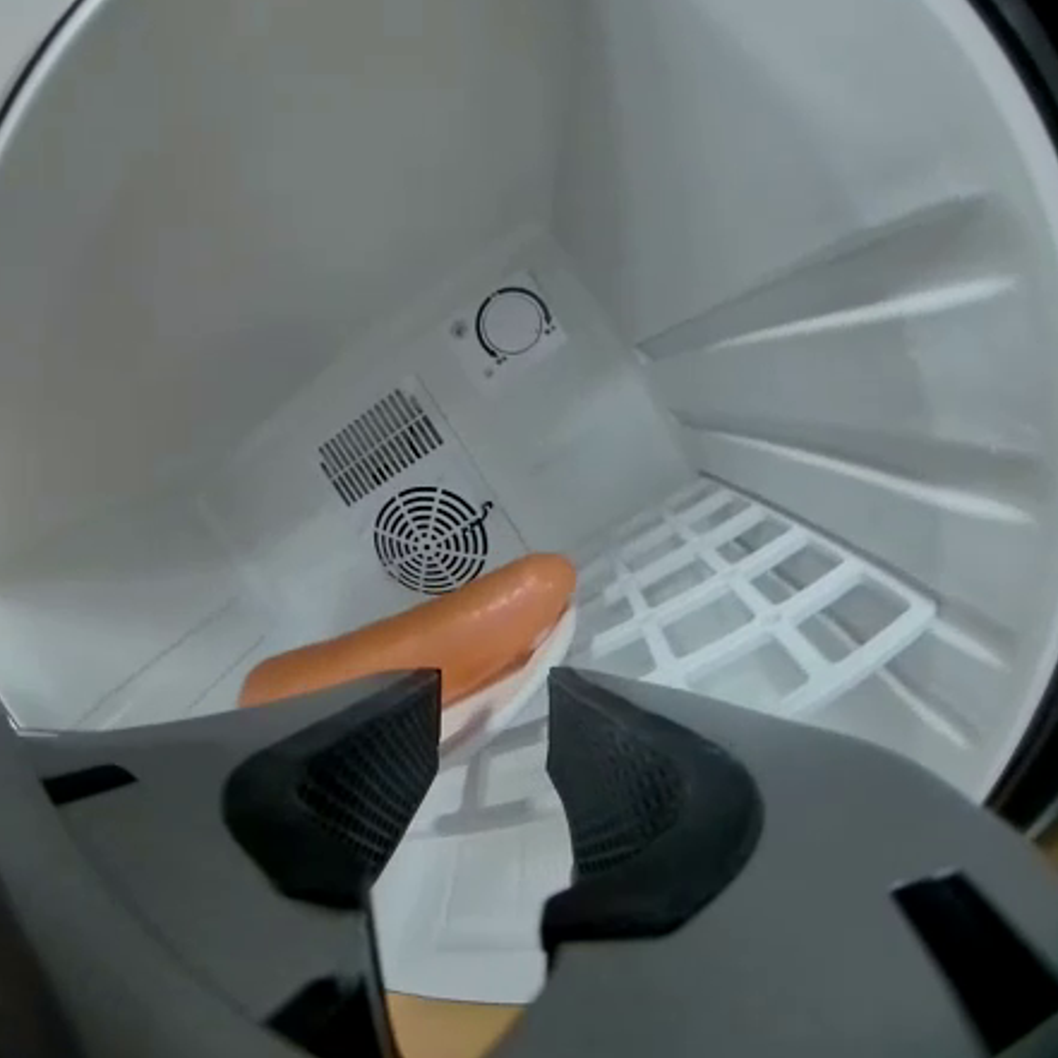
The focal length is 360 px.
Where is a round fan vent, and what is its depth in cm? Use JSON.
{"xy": [433, 536], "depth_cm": 24.5}
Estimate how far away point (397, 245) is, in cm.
14.1
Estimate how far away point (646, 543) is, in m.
0.185
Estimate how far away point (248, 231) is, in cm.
8.5
